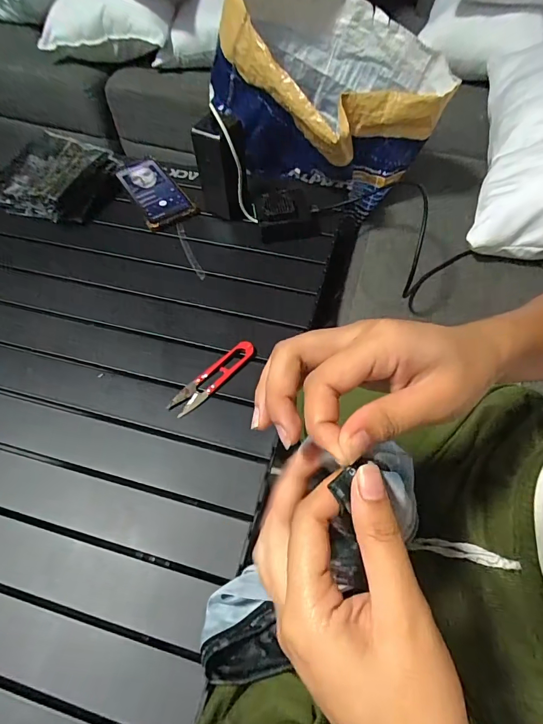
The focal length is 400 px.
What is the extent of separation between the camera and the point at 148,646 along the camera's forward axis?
33.7 cm

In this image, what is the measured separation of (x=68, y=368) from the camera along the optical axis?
1.567ft

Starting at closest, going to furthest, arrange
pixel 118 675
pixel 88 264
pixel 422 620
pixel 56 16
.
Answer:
pixel 422 620 → pixel 118 675 → pixel 88 264 → pixel 56 16

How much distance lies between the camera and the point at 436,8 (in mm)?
901

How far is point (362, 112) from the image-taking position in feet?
1.798

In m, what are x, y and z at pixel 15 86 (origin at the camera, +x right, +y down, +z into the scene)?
(-0.667, -0.716, 1.031)

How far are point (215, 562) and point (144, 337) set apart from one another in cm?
27.6

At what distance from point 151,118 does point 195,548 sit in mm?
1033

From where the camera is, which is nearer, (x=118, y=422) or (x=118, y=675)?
(x=118, y=675)

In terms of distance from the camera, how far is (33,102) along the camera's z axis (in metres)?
1.060

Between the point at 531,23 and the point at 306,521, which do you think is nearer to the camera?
the point at 306,521

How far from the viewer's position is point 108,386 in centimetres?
46.5

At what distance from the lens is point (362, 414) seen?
0.586ft

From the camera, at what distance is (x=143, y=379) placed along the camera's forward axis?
1.546ft

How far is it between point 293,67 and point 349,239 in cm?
28.7

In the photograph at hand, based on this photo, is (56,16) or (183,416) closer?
(183,416)

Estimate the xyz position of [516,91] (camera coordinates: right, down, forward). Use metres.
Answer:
(0.407, -0.449, 0.658)

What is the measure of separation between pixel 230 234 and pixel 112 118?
72.8 cm

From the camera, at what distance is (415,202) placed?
26.54 inches

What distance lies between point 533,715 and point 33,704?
0.369 metres

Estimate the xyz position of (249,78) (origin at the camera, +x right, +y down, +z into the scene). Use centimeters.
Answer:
(-2.9, -38.5, 53.7)

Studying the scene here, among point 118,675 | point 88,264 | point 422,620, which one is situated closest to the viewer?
point 422,620

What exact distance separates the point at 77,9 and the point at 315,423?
115.0 cm
